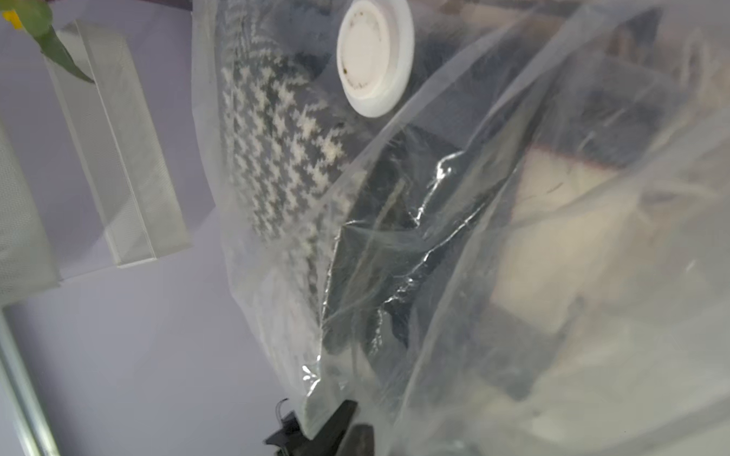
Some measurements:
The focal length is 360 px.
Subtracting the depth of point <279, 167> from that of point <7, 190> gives 273 millimetres.
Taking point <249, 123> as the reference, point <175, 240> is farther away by 315 millimetres.
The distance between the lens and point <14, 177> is 557 millimetres.
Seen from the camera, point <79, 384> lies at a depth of 642 millimetres.
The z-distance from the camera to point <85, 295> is 643 millimetres.
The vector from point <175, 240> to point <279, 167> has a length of 417 millimetres.
